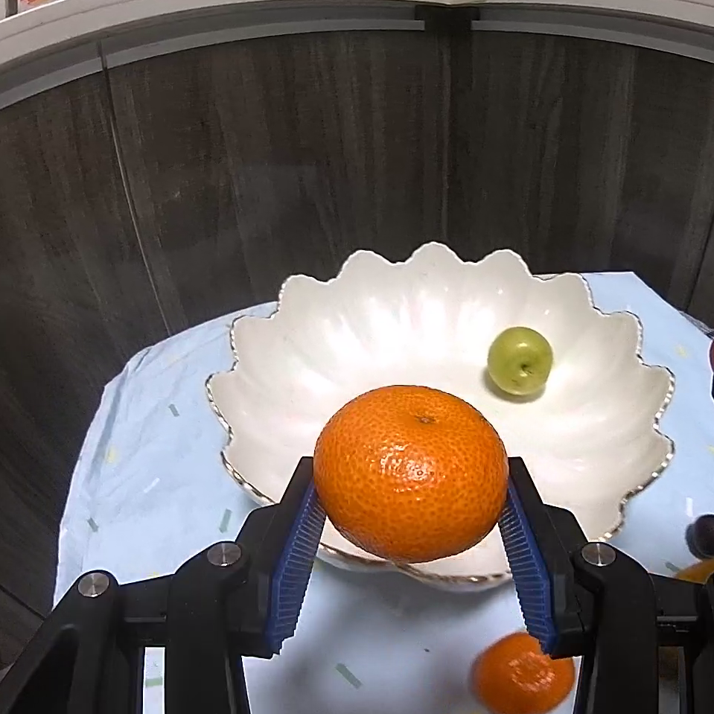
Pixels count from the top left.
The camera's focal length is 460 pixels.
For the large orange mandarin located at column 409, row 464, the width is 0.044 m.
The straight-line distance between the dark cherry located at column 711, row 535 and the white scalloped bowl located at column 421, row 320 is 0.272 m.
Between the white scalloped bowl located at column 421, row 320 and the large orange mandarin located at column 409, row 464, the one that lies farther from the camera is the white scalloped bowl.
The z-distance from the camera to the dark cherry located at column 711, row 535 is 0.212 m.
